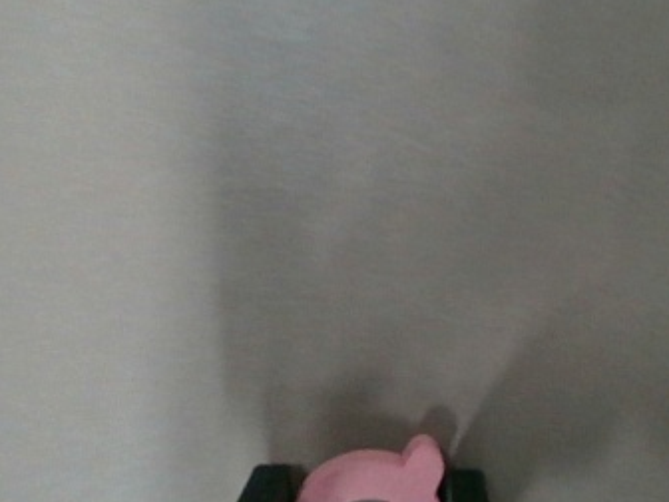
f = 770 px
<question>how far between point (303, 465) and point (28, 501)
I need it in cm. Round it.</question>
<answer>roughly 6 cm</answer>
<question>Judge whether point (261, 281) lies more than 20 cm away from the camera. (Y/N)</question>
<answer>N</answer>
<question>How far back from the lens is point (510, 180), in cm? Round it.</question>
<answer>roughly 15 cm</answer>
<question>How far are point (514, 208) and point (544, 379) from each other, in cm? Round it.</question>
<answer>roughly 3 cm</answer>
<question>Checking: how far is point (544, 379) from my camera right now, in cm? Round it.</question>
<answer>roughly 15 cm</answer>
